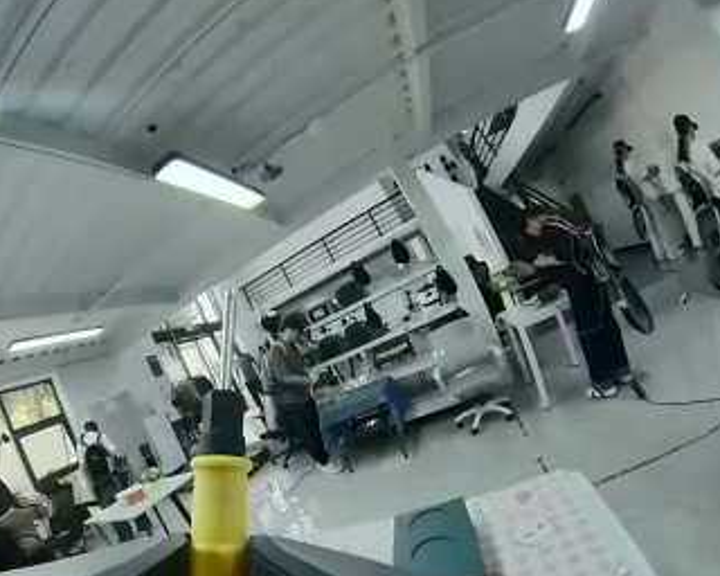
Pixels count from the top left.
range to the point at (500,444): 8 feet
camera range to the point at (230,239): 13 feet
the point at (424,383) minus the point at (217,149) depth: 6 feet
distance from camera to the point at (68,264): 8 feet
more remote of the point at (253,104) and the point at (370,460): The point at (370,460)
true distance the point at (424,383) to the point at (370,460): 4 feet
